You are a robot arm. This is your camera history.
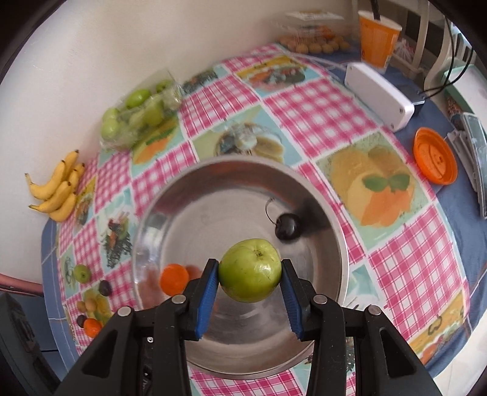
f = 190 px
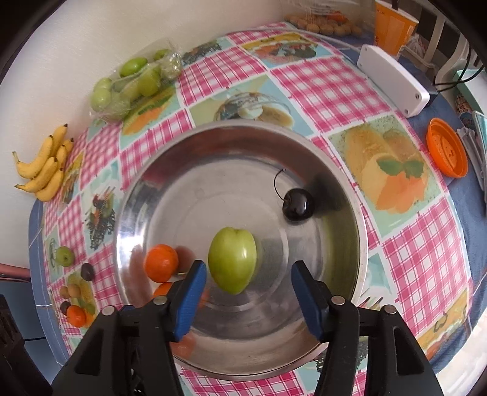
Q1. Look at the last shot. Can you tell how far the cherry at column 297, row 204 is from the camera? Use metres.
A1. 0.145 metres.

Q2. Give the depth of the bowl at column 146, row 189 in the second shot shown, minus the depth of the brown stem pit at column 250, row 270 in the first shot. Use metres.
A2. 0.080 metres.

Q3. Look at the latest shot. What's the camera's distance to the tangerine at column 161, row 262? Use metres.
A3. 0.149 metres.

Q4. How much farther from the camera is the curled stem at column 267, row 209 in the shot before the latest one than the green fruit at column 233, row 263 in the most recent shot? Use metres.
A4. 0.068 metres.

